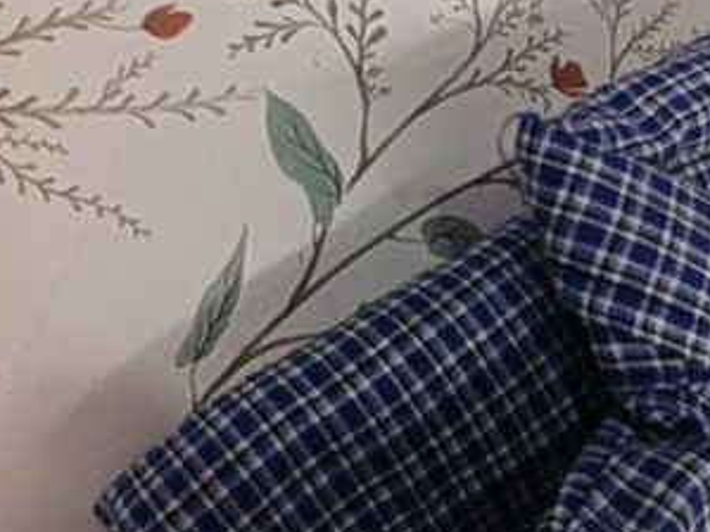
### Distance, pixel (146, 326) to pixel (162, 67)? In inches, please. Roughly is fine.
About 2 inches

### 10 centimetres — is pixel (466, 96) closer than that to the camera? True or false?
False

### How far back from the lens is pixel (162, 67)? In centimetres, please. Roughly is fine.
About 16 centimetres

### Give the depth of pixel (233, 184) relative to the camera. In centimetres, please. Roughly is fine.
About 16 centimetres

